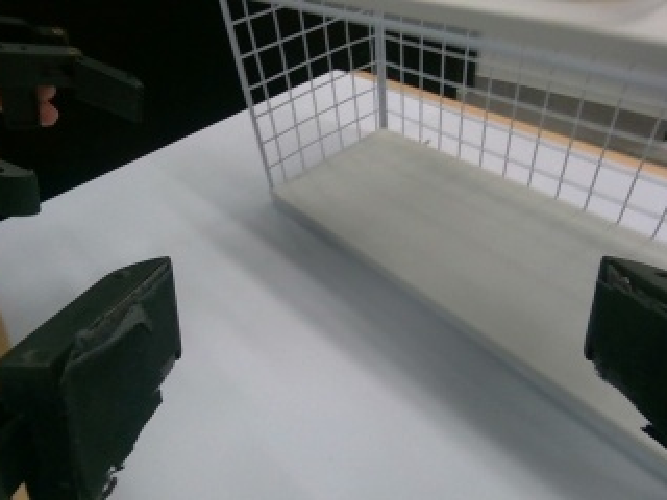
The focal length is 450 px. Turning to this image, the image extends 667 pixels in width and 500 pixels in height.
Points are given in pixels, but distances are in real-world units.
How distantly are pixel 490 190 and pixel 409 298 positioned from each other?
0.13m

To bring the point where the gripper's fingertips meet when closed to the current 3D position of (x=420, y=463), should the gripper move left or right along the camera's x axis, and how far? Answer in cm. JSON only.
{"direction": "right", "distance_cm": 3.7}

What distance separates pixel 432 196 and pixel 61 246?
14.03 inches

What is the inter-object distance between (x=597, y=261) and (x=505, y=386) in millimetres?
118

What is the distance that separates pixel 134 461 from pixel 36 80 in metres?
0.23

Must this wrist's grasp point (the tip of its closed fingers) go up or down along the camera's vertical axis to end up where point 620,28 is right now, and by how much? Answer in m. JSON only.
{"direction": "up", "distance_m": 0.079}

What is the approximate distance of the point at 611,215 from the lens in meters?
0.37

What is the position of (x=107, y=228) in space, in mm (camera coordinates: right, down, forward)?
(-225, -22, 456)

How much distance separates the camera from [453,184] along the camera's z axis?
405 mm

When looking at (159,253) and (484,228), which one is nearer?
(484,228)

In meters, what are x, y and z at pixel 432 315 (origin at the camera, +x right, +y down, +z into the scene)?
(0.071, 0.047, 0.324)

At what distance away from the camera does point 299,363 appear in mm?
311

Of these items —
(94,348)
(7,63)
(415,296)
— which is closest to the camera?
(94,348)

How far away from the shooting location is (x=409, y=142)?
0.47 meters

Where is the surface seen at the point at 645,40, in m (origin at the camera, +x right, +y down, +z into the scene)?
(0.098, -0.066, 0.139)

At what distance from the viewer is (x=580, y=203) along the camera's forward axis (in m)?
0.38

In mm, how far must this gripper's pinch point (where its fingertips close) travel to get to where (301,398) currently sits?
202

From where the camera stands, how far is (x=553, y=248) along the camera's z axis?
1.089 ft

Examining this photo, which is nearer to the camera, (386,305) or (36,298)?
(386,305)

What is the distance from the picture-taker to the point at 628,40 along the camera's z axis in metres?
0.14

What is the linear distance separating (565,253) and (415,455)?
7.19 inches

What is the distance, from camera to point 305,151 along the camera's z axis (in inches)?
19.91

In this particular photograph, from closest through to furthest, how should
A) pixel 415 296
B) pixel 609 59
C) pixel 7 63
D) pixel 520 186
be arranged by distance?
pixel 609 59 → pixel 7 63 → pixel 415 296 → pixel 520 186

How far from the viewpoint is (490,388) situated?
27.8 centimetres

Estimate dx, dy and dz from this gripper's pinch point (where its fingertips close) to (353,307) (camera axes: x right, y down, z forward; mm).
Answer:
(4, 36, 227)

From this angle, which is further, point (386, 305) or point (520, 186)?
point (520, 186)

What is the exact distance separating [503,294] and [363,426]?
12.9 cm
